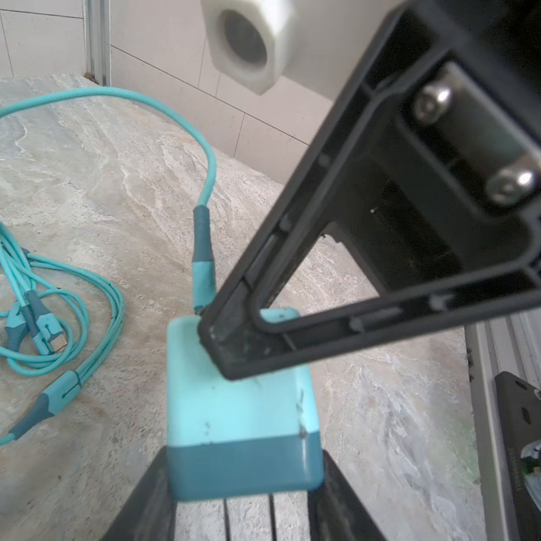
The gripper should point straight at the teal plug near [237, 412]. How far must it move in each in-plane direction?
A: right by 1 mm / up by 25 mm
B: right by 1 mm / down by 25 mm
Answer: A: right by 1 mm / up by 25 mm
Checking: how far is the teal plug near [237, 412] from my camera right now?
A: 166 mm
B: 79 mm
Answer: B: 79 mm
